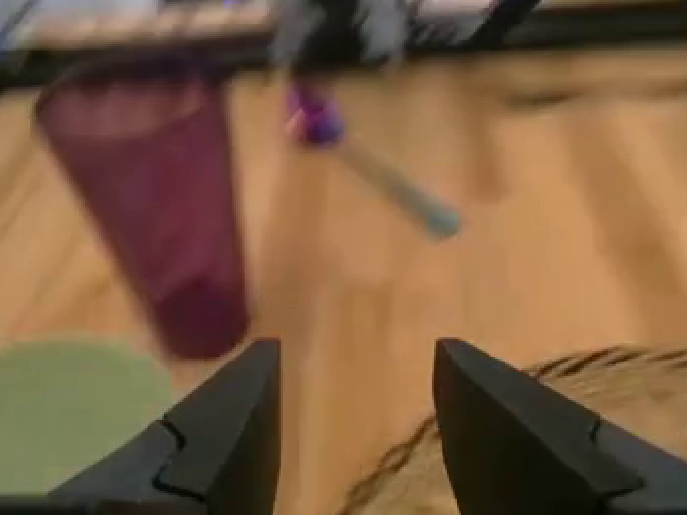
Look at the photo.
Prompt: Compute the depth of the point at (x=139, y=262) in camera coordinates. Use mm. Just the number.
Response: 314

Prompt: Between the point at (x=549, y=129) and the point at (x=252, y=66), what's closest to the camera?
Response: point at (x=549, y=129)

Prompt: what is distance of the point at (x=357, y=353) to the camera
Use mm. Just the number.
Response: 369

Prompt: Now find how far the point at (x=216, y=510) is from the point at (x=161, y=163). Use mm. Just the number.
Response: 237

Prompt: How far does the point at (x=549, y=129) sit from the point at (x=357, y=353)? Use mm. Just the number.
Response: 268

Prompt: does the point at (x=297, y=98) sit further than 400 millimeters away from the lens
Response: Yes.

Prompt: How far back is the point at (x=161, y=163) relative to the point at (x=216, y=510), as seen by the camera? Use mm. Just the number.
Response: 218

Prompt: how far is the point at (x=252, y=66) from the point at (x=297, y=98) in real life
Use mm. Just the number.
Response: 123

